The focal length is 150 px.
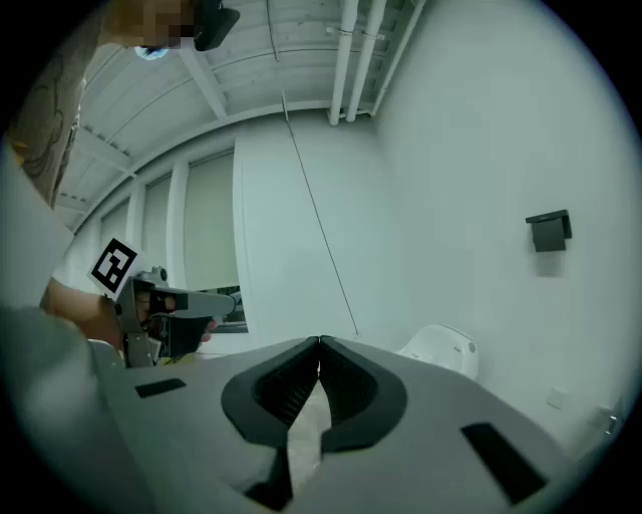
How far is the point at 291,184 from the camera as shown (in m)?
1.34

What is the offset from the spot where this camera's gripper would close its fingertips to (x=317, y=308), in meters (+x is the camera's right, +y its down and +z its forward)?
(-0.025, 0.391, 1.146)

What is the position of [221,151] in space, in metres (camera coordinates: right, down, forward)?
(-1.288, -1.360, 1.505)

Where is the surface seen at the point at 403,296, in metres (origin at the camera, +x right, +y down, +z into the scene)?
(0.779, 0.378, 1.304)

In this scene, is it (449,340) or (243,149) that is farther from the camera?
(243,149)

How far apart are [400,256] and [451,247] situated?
1.729ft

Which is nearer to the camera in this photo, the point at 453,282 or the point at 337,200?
the point at 453,282

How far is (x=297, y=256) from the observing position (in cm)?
128.0

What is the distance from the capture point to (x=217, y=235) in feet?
4.70

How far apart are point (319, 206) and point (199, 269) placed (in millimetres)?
1457

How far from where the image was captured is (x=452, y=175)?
70.3 centimetres

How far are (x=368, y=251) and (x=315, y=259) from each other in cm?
48.1

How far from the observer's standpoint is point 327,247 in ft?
4.27

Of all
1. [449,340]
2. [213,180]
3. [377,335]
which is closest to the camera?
[449,340]

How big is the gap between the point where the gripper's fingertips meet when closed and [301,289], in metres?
1.18

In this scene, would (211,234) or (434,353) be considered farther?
(211,234)

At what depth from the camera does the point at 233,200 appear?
4.248 ft

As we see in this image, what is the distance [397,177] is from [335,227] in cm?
83.1

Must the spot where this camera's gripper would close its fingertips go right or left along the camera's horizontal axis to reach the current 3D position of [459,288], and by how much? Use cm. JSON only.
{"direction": "right", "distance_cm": 91.7}

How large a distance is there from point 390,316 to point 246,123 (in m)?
2.71

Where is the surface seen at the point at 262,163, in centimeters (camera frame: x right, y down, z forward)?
(-60.2, -95.6, 134.7)

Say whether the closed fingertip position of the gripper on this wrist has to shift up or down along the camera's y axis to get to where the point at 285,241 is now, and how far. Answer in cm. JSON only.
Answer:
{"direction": "up", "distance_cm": 18.5}

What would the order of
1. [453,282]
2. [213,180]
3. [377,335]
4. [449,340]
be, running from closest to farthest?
[449,340] → [453,282] → [377,335] → [213,180]

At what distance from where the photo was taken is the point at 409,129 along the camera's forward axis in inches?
37.00

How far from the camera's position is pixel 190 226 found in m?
1.44

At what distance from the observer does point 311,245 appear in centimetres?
129.5

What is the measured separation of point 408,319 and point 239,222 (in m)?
1.85
